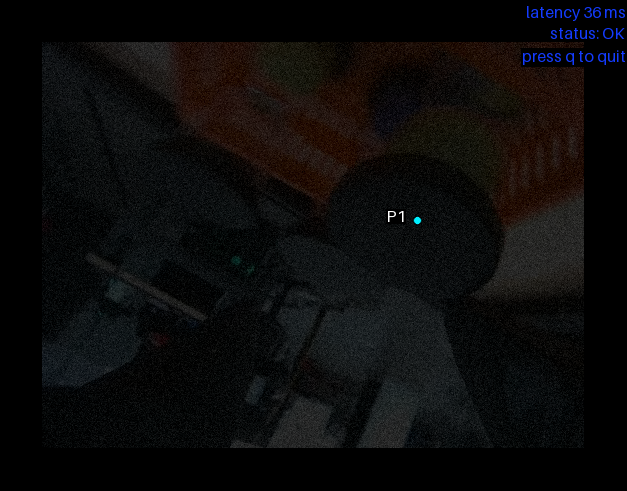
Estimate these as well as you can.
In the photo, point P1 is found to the right of the gripper.
